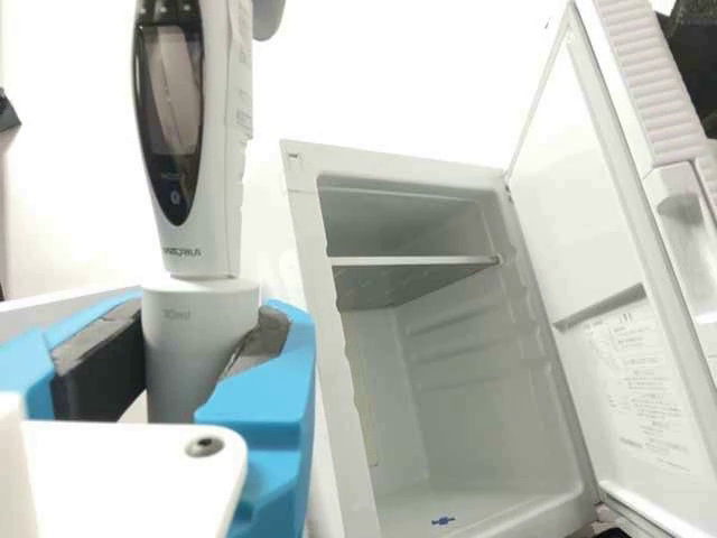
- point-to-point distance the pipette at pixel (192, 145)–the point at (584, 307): 0.472 m
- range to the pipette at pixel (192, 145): 0.106 m
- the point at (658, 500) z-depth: 0.445 m
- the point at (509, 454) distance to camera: 0.615 m
